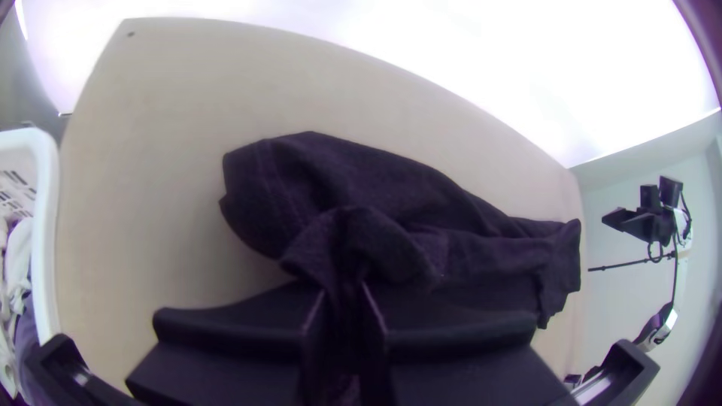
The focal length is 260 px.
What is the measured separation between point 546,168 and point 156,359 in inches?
25.94

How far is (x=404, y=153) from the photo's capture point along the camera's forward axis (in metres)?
0.24

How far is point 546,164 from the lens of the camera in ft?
1.50

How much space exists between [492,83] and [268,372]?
1.920 ft

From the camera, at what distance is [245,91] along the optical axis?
0.578 feet

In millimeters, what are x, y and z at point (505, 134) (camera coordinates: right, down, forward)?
(273, -122, 361)

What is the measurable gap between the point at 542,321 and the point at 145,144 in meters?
0.56

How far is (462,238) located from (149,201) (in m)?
0.26

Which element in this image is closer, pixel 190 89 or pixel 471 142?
pixel 190 89

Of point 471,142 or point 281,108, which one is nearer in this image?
point 281,108

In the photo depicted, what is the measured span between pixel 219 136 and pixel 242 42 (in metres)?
0.10

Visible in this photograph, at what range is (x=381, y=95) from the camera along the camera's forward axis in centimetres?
23.9

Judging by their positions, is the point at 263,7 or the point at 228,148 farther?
the point at 263,7

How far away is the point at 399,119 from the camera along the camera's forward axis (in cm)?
24.3

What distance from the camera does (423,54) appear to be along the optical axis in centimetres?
37.2

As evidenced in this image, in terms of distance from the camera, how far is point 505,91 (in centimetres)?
45.1

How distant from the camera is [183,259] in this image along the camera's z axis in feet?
0.45

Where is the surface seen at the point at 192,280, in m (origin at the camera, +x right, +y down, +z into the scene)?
(-0.093, 0.045, 0.137)

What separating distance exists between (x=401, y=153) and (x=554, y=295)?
1.270 ft

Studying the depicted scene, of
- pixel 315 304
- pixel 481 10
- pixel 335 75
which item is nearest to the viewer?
pixel 315 304

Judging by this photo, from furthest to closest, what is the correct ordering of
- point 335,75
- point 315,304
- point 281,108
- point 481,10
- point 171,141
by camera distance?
1. point 481,10
2. point 335,75
3. point 281,108
4. point 171,141
5. point 315,304

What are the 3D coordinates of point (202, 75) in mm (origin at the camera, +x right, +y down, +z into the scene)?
(-109, -103, 162)

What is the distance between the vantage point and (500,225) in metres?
0.27
